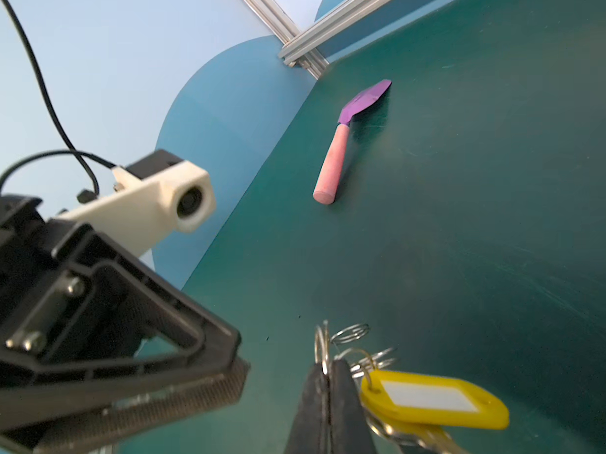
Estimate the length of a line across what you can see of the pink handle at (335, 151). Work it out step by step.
Physical size ≈ 10.4 cm
Endpoints: (321, 203), (343, 124)
Size in pixels = √((343 - 321)² + (203 - 124)²) = 82 px
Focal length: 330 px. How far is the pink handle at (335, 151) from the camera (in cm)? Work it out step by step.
Distance from the camera = focal length × physical size / size in pixels = 330 × 10.4 / 82 = 41.9 cm
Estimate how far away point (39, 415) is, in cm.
10.3
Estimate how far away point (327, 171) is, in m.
0.39
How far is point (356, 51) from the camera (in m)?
0.66
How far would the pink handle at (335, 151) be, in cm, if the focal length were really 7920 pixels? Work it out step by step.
Distance from the camera = focal length × physical size / size in pixels = 7920 × 10.4 / 82 = 1004.5 cm
